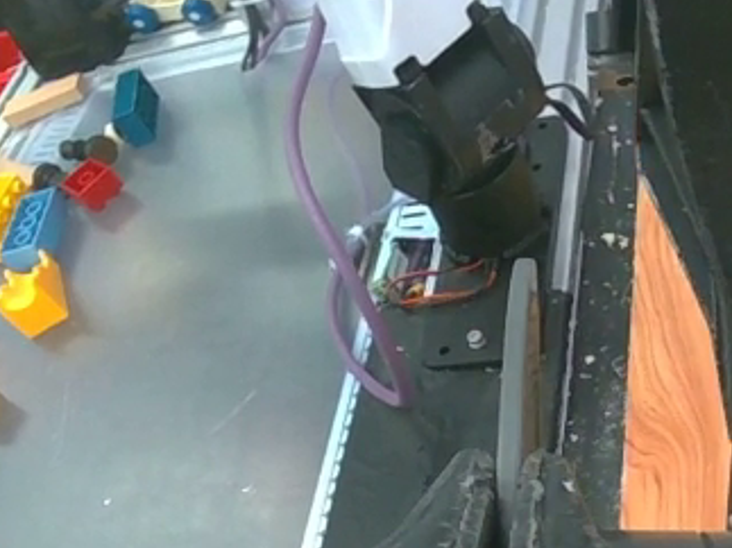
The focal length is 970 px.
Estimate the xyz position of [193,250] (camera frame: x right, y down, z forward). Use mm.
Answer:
(-117, -15, 720)

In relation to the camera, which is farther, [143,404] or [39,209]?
[39,209]

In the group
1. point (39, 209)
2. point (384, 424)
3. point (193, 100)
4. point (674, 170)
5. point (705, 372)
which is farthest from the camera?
point (193, 100)

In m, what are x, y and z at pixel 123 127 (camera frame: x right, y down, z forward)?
(-0.188, -0.115, 0.838)

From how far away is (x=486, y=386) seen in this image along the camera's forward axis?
1.717ft

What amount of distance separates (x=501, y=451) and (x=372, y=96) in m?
0.38

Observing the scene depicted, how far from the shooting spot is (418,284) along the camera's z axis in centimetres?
59.7

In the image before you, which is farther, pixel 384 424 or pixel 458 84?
pixel 384 424

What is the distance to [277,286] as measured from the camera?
65.5cm

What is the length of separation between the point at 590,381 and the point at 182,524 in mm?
239

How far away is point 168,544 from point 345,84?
39.0 centimetres

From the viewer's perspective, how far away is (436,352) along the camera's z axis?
552 mm

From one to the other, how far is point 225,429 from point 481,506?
485mm

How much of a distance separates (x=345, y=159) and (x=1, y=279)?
11.00 inches

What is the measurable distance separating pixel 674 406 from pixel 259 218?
0.35 m

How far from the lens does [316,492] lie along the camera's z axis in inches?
20.69

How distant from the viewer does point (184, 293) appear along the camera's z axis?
27.22 inches

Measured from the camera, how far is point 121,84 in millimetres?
860

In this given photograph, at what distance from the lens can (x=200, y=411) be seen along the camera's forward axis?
1.992 feet

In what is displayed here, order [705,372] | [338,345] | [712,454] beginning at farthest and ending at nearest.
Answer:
[338,345] > [705,372] > [712,454]

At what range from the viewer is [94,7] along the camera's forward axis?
0.98 metres

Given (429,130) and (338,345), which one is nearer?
(429,130)

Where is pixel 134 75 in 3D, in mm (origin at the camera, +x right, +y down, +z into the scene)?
(-184, -161, 864)
